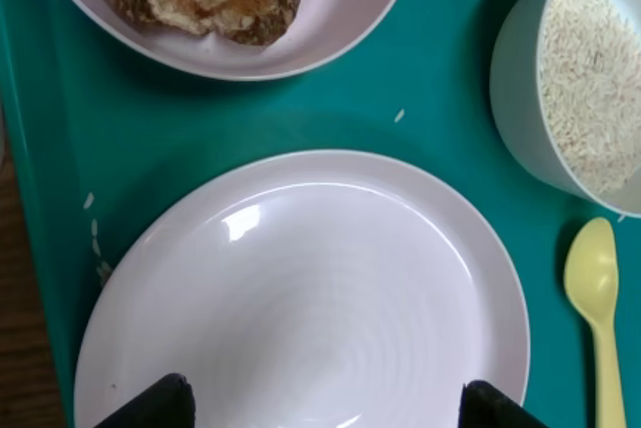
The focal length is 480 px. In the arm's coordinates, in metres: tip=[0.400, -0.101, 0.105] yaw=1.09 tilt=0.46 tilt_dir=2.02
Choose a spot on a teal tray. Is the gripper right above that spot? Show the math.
Teal tray: pixel (128, 130)
Spot straight below the gripper: (254, 290)
Offset right in the picture ≈ -0.046 m
Offset up in the picture ≈ 0.062 m
Picture right, in the arm's axes = (cos(yaw), sin(yaw)) = (cos(1.09), sin(1.09)) = (0.462, 0.887)
Picture up, in the arm's axes = (-sin(yaw), cos(yaw)) = (-0.887, 0.462)
Move = offset right × picture right + offset up × picture up = -0.046 × (0.462, 0.887) + 0.062 × (-0.887, 0.462) = (-0.076, -0.012) m
Goal = tip + move = (0.400, -0.101) + (-0.076, -0.012) = (0.324, -0.113) m
Distance to move = √((-0.076)² + (-0.012)²) = 0.077 m
Lined up (within 0.02 m)? 0.077 ≥ 0.02, so no
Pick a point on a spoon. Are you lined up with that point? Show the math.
Spoon: pixel (590, 275)
Spot straight below the gripper: (254, 290)
Offset right in the picture ≈ 0.163 m
Offset up in the picture ≈ -0.001 m
Picture right, in the arm's axes = (cos(yaw), sin(yaw)) = (cos(1.09), sin(1.09)) = (0.462, 0.887)
Picture up, in the arm's axes = (-sin(yaw), cos(yaw)) = (-0.887, 0.462)
Move = offset right × picture right + offset up × picture up = 0.163 × (0.462, 0.887) + (-0.001) × (-0.887, 0.462) = (0.076, 0.144) m
Goal = tip + move = (0.400, -0.101) + (0.076, 0.144) = (0.476, 0.043) m
Distance to move = √(0.076² + 0.144²) = 0.163 m
Lined up (within 0.02 m)? 0.163 ≥ 0.02, so no
